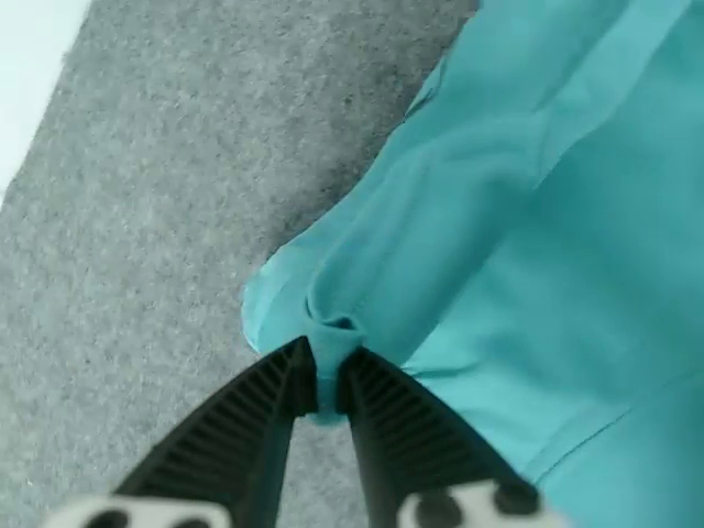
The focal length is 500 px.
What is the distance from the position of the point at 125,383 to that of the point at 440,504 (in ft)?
0.91

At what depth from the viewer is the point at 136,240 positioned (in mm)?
283

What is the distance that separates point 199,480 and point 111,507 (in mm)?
15

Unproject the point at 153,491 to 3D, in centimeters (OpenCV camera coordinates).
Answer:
(-3.1, 3.8, 8.2)

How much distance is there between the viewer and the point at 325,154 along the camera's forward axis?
0.817ft

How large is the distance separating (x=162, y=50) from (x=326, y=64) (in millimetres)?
87

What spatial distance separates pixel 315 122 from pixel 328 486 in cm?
19.9

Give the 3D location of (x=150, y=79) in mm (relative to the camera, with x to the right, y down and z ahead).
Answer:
(-100, -93, 262)

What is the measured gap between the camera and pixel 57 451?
330 mm

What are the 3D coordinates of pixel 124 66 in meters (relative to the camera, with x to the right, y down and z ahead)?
(-0.114, -0.101, 0.264)

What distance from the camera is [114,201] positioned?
280 mm

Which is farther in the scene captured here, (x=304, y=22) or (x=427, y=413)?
(x=304, y=22)

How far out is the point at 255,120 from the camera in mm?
253

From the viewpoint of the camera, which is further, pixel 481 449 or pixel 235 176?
pixel 235 176

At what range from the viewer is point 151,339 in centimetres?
29.4

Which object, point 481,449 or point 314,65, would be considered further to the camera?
point 314,65

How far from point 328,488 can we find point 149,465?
0.22 metres

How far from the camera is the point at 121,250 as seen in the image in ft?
0.94

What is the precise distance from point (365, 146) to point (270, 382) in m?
0.16

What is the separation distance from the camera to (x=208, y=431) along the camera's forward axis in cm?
9.5

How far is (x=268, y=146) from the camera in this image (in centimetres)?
25.4
